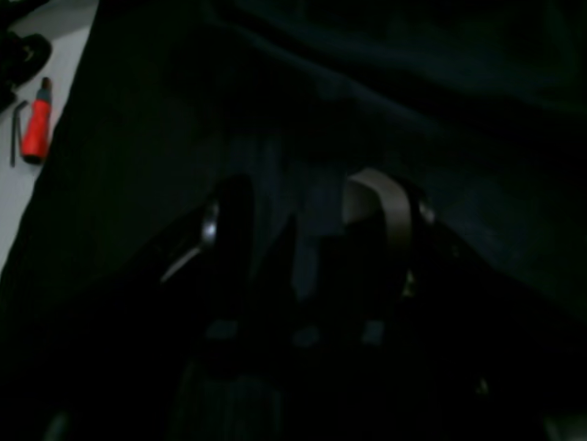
If I'm looking through this camera, how far away is the red-handled screwdriver at <35, 128>?
A. 12.0 cm
B. 35.8 cm
C. 20.7 cm
D. 62.0 cm
B
How much distance lies between the red-handled screwdriver at <35, 128> and the surface at <516, 67>, point to point?
A. 27.5 cm
B. 43.1 cm
B
How far does the surface at <230, 145> lie from the point of view of this shot?
A. 82.8 cm
B. 45.7 cm
C. 13.9 cm
D. 25.2 cm
D
Which one's nearer, the surface at <516, 67> or the surface at <137, 97>?
A. the surface at <137, 97>
B. the surface at <516, 67>
B
Which is farther from the spot the photo was taken from, the surface at <65, 60> or the surface at <578, 83>?
A. the surface at <578, 83>
B. the surface at <65, 60>
B
please estimate depth for the surface at <8, 199>
A. 75.9 cm
B. 35.3 cm
B
I'd like to know the distance between the surface at <230, 145> and the surface at <137, 97>.
A. 14.1 cm
B. 26.4 cm
C. 92.2 cm
D. 49.3 cm
A
